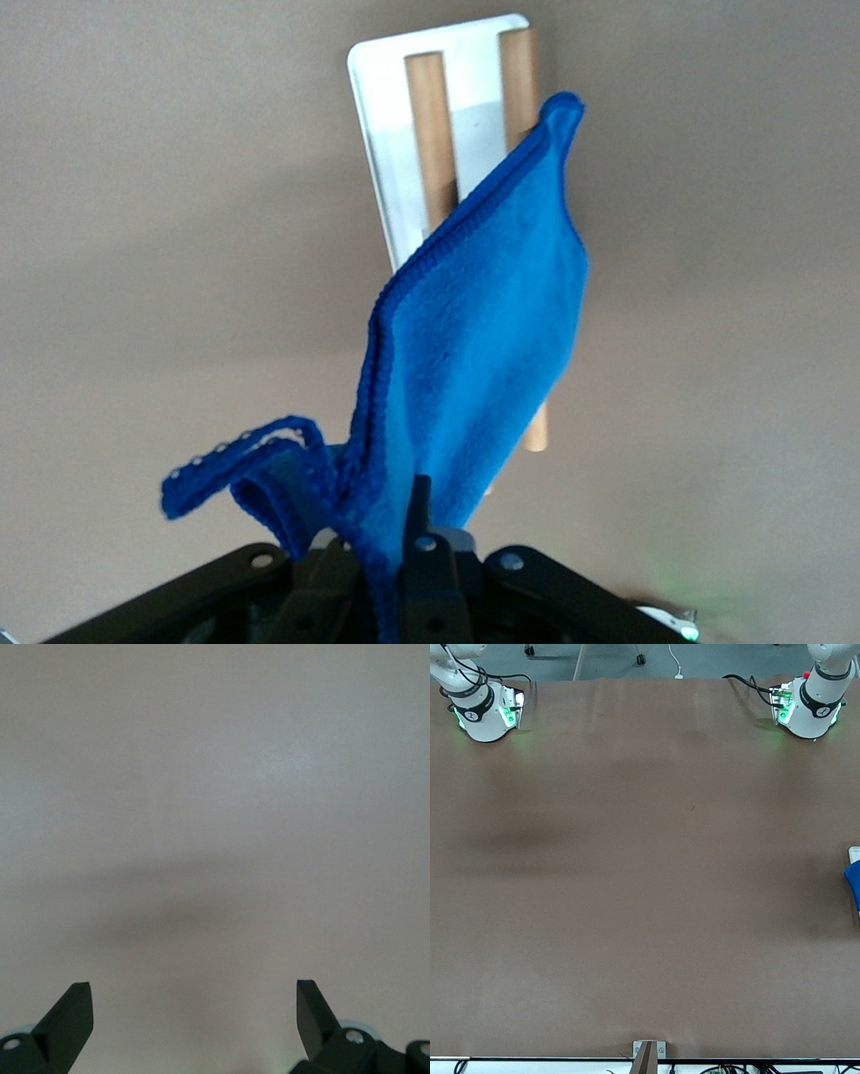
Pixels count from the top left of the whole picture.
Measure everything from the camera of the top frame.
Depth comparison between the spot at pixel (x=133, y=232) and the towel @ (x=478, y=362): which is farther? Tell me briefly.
The spot at pixel (x=133, y=232) is further away.
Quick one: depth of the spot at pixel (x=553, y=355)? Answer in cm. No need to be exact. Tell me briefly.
Around 25 cm.
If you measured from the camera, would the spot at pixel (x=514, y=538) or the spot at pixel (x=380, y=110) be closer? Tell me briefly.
That's the spot at pixel (x=380, y=110).
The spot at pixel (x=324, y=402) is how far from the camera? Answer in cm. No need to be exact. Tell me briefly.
About 43 cm.
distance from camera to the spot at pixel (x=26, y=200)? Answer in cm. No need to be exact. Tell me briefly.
It's roughly 33 cm from the lens.
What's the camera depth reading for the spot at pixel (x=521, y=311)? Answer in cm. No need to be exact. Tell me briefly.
Looks like 22 cm.
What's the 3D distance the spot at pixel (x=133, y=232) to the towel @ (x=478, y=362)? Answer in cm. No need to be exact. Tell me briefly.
About 27 cm apart.
